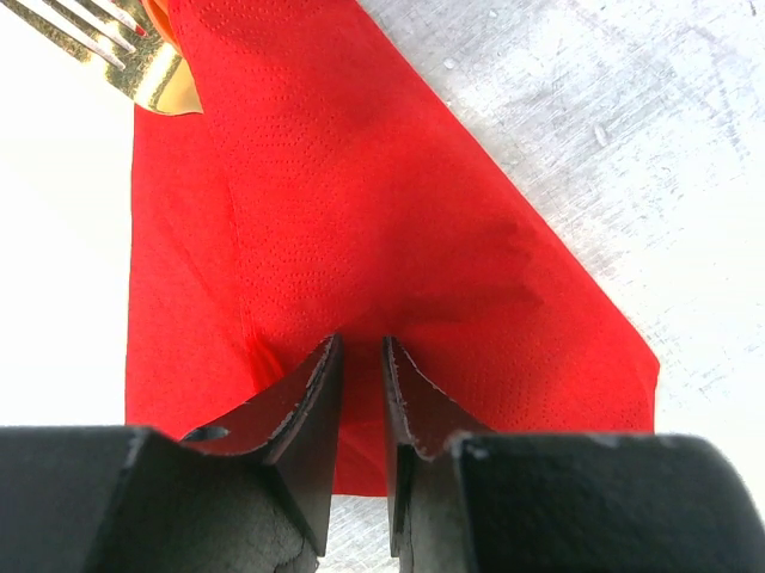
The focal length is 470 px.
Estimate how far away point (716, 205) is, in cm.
14.4
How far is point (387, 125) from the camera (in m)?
0.14
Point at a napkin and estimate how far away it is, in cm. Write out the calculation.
Position in the image: (383, 191)
Opposite edges: (132, 241), (572, 254)
Size in the image = √((572 − 132)² + (254 − 241)²) = 440 px
Real size ≈ 13.6 cm
Depth = focal length × real size ÷ size in the image = 470 × 13.6 ÷ 440 = 14.5 cm
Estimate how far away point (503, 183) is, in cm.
14.1
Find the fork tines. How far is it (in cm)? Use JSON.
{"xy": [78, 26], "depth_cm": 13.0}
